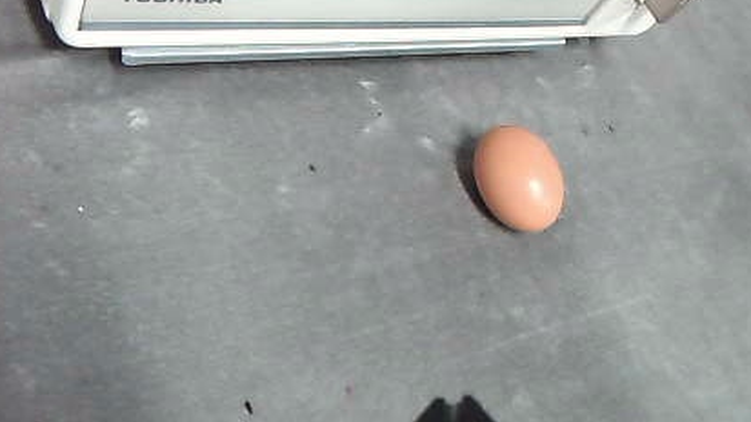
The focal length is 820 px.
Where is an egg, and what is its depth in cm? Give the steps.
Position in the image: (517, 166)
Endpoints: (495, 130), (544, 228)
Size in pixels = sqrt((544 - 495)**2 + (228 - 130)**2) = 110 px
Actual size ~ 5.7 cm
Distance from the camera = focal length * actual size / size in pixels = 820 * 5.7 / 110 = 42.5 cm
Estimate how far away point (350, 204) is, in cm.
39.4
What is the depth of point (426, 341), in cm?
37.8
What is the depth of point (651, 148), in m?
0.54
